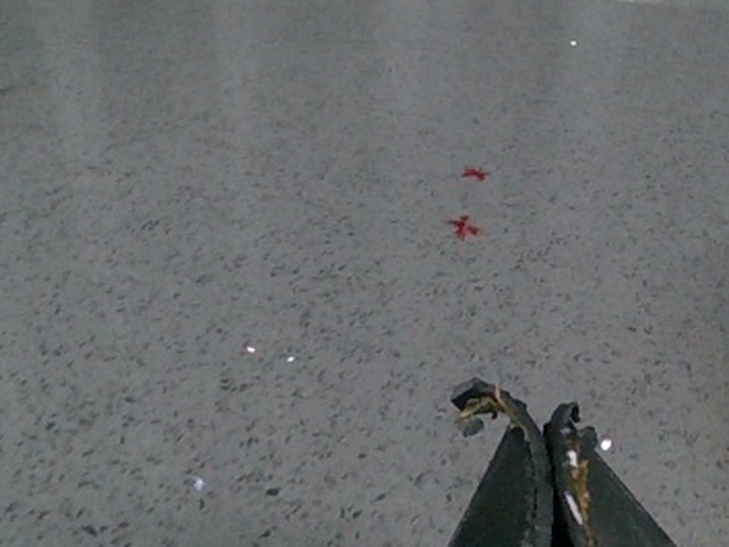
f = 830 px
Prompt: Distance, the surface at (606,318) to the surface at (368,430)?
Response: Around 4.0 in.

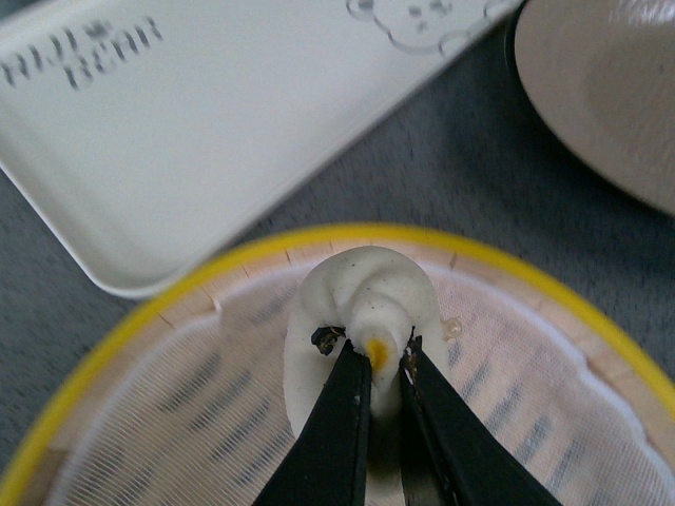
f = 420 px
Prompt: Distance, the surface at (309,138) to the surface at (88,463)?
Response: Around 7.7 in.

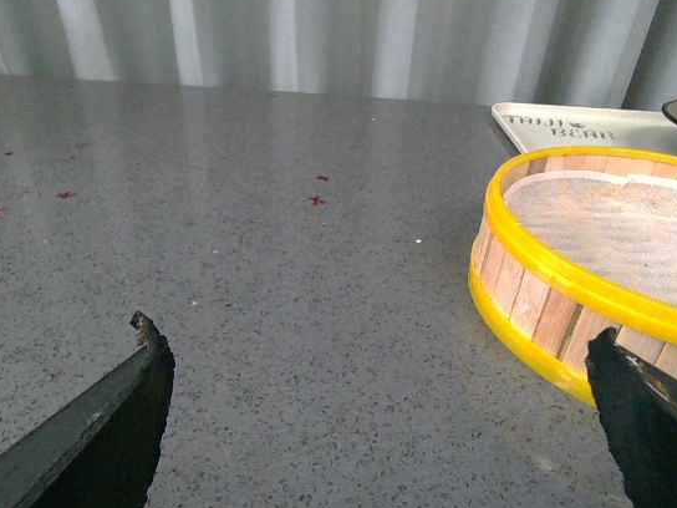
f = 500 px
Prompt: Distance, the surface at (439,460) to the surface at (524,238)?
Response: Around 4.6 in.

